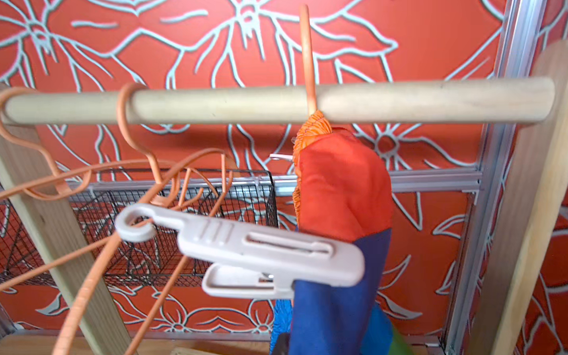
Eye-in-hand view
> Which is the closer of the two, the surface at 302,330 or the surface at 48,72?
The surface at 302,330.
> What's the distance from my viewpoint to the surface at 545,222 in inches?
~6.6 inches.
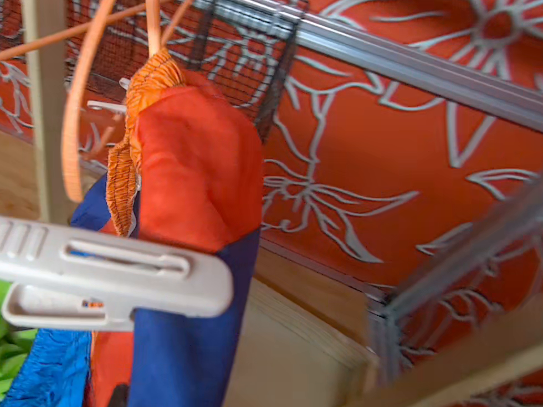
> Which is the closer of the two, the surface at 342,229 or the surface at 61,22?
The surface at 61,22.
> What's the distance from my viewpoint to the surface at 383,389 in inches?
~20.8 inches.
